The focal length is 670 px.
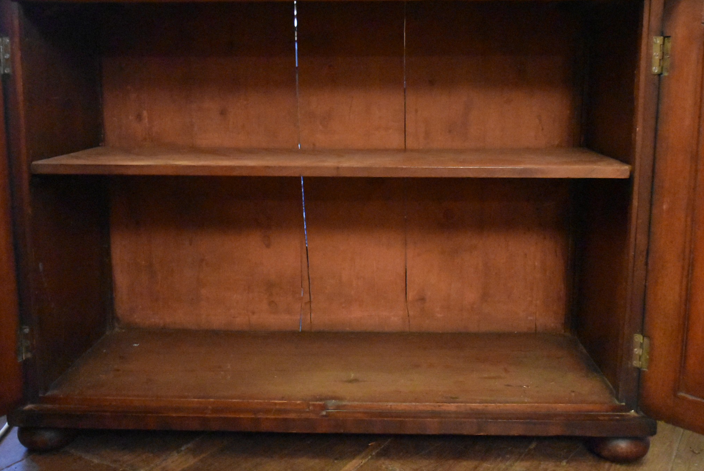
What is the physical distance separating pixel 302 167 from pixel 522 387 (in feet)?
2.51

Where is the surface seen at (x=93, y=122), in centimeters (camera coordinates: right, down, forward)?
(-74, -32, 189)

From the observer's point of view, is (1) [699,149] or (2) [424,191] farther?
(2) [424,191]

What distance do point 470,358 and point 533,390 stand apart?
223 mm

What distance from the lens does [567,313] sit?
2001 millimetres

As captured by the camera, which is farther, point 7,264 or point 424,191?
point 424,191

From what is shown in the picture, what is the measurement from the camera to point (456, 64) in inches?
73.6

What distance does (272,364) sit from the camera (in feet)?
5.89

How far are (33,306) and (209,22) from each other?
900 millimetres

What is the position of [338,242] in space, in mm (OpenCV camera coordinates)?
(-40, 19, 1981)

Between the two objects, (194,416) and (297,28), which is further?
(297,28)

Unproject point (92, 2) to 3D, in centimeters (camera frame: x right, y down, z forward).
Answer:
(-58, -52, 149)

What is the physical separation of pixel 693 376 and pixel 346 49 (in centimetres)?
120

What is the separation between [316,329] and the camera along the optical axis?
2040 millimetres

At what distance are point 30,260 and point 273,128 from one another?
2.41ft

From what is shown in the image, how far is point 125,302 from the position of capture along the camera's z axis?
2.05 meters

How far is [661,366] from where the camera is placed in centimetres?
152

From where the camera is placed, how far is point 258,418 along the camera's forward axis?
156 cm

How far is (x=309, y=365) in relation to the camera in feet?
5.87

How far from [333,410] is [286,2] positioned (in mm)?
1090

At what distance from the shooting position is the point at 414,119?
1.90 m
